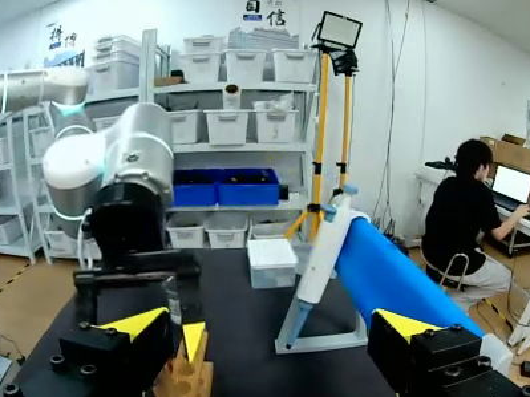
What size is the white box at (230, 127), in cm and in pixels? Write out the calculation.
Actual span ~ 24.8 cm
Opposite edges: (207, 127), (246, 127)
Apparent span = 246 - 207 = 39 px
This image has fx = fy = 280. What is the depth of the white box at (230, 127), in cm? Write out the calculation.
Depth = focal length * actual span / apparent span = 280 * 24.8 / 39 = 178.1 cm
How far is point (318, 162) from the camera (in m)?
1.822
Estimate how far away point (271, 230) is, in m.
2.239
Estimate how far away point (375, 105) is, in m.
2.303
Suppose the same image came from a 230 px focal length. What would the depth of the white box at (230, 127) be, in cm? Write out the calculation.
Depth = focal length * actual span / apparent span = 230 * 24.8 / 39 = 146.3 cm
